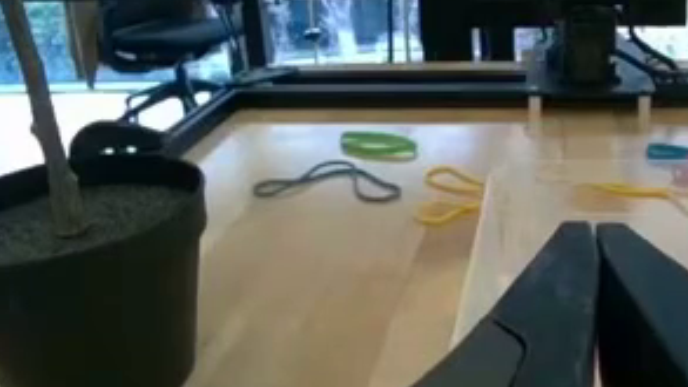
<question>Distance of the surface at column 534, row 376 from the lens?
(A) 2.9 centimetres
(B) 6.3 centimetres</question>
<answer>B</answer>
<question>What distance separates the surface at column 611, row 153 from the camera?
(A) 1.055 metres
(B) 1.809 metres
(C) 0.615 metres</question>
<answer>C</answer>
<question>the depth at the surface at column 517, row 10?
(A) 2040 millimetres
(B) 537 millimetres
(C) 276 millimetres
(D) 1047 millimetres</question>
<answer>D</answer>
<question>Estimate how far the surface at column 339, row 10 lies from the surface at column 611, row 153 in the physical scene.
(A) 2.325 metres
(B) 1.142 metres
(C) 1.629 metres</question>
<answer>A</answer>
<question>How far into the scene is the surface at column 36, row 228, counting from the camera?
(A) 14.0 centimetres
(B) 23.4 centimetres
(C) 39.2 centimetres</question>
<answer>C</answer>
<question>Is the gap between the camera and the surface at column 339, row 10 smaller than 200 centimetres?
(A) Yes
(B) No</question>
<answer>B</answer>
